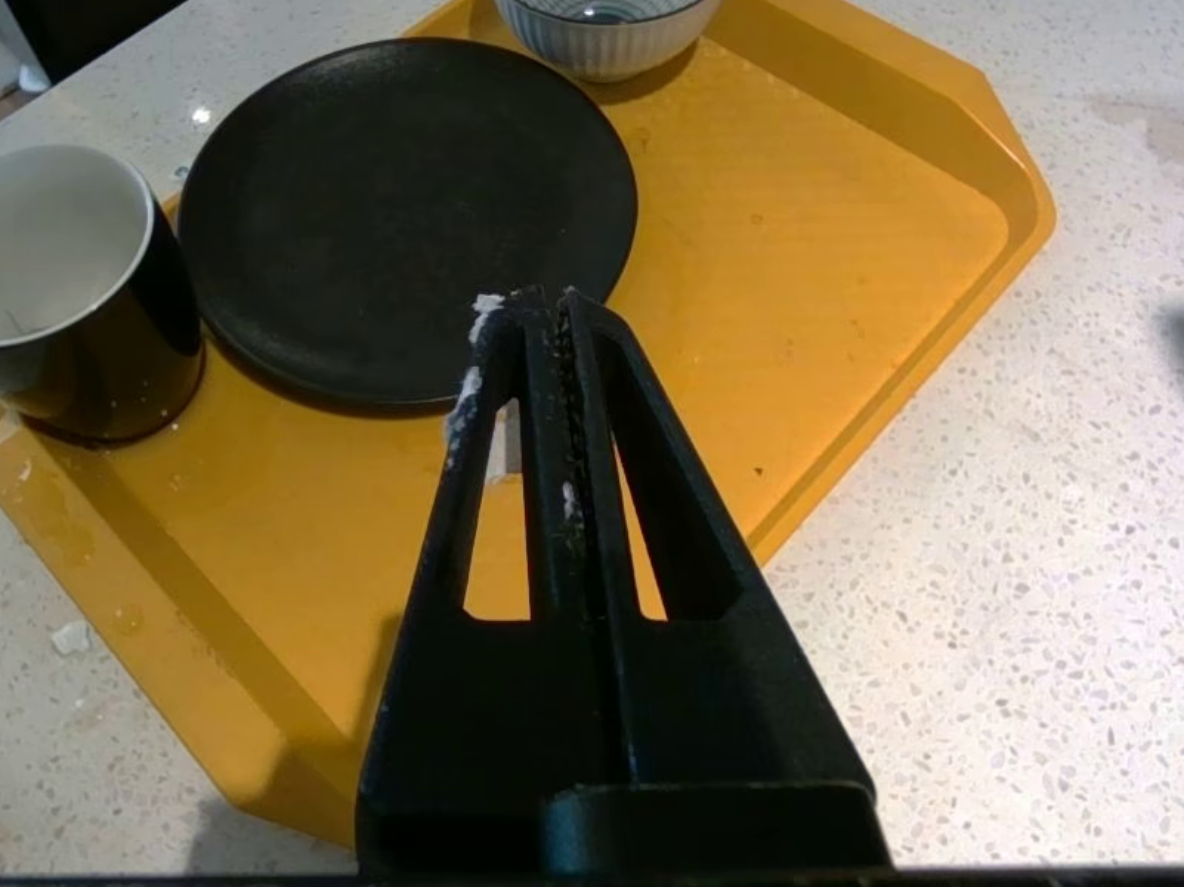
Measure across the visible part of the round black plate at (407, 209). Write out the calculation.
Real span ~ 20.7 cm
Edges: (216, 337), (581, 93)
Span in pixels = sqrt((581 - 216)**2 + (337 - 93)**2) = 439 px
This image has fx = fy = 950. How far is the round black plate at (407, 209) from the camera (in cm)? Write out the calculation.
Depth = focal length * real span / span in pixels = 950 * 20.7 / 439 = 44.8 cm
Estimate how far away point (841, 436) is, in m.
0.372
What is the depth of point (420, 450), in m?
0.381
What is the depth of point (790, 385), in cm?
38.7
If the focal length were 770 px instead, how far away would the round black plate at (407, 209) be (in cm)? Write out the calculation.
Depth = focal length * real span / span in pixels = 770 * 20.7 / 439 = 36.3 cm
